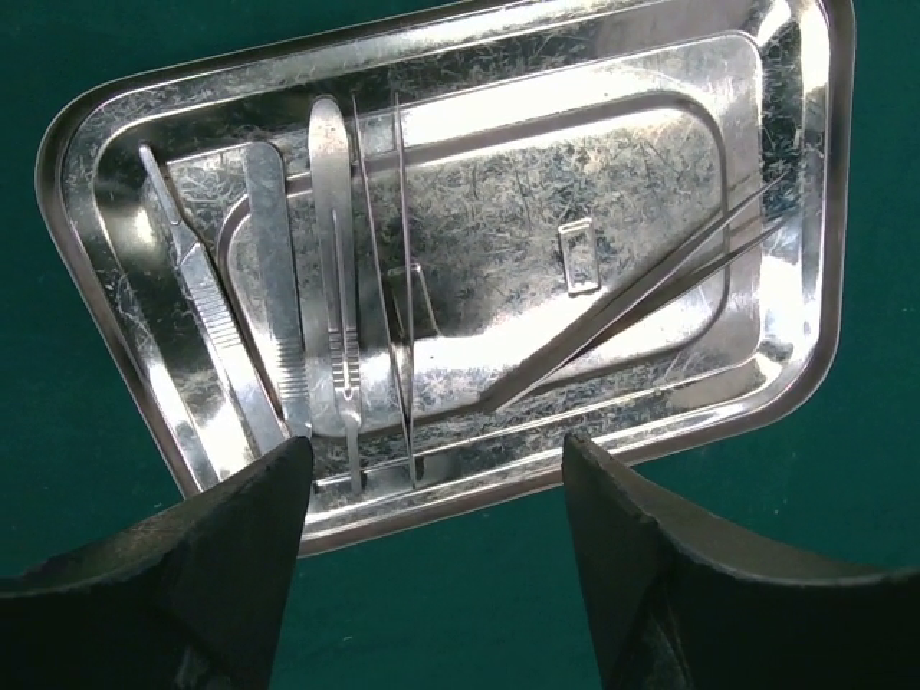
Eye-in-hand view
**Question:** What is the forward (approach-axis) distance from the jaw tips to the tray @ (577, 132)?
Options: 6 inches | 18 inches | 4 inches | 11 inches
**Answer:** 4 inches

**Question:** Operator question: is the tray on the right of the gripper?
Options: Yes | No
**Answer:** Yes

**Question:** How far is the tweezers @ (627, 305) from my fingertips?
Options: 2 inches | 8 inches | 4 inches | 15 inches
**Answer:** 4 inches

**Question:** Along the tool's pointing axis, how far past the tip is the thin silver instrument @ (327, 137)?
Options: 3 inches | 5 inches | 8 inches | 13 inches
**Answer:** 3 inches

